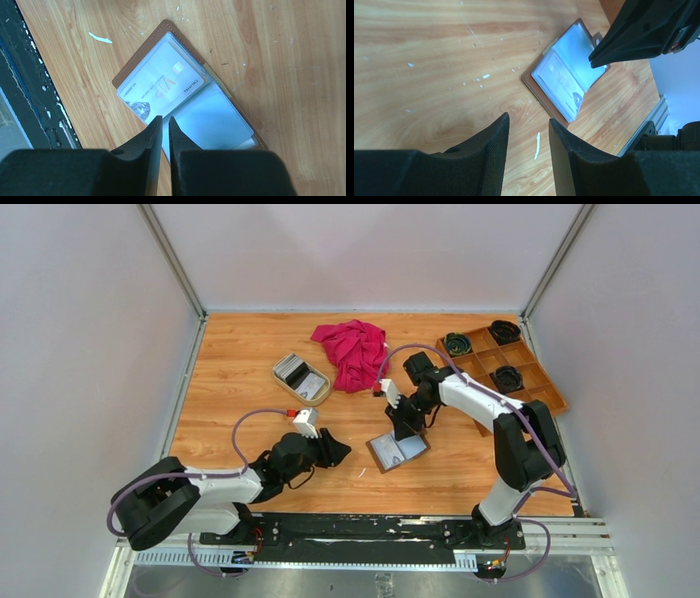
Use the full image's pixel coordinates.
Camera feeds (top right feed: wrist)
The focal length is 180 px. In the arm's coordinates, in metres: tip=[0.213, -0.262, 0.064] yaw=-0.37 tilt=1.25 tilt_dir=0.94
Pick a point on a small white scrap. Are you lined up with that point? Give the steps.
Small white scrap: pixel (538, 145)
Where the gripper would land if lowered vertically: (497, 127)
Error right in the image ≈ 0.060 m
Error up in the image ≈ -0.016 m
Image right, in the arm's axes = (cos(yaw), sin(yaw)) = (cos(-0.37), sin(-0.37)) = (0.932, -0.362)
Image up, in the arm's axes = (-sin(yaw), cos(yaw)) = (0.362, 0.932)
Move = error right × image right + error up × image up = 0.060 × (0.932, -0.362) + (-0.016) × (0.362, 0.932) = (0.050, -0.037) m
Target = tip + move = (0.213, -0.262) + (0.050, -0.037) = (0.263, -0.299) m
Distance to move = √(0.050² + (-0.037)²) = 0.062 m
Lined up (within 0.02 m)? 0.062 ≥ 0.02, so no
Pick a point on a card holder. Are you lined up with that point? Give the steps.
Card holder: pixel (566, 77)
Where the gripper would land if lowered vertically: (497, 127)
Error right in the image ≈ 0.099 m
Error up in the image ≈ 0.081 m
Image right, in the arm's axes = (cos(yaw), sin(yaw)) = (cos(-0.37), sin(-0.37)) = (0.932, -0.362)
Image up, in the arm's axes = (-sin(yaw), cos(yaw)) = (0.362, 0.932)
Move = error right × image right + error up × image up = 0.099 × (0.932, -0.362) + 0.081 × (0.362, 0.932) = (0.122, 0.040) m
Target = tip + move = (0.213, -0.262) + (0.122, 0.040) = (0.335, -0.222) m
Distance to move = √(0.122² + 0.040²) = 0.128 m
Lined up (within 0.02 m)? 0.128 ≥ 0.02, so no
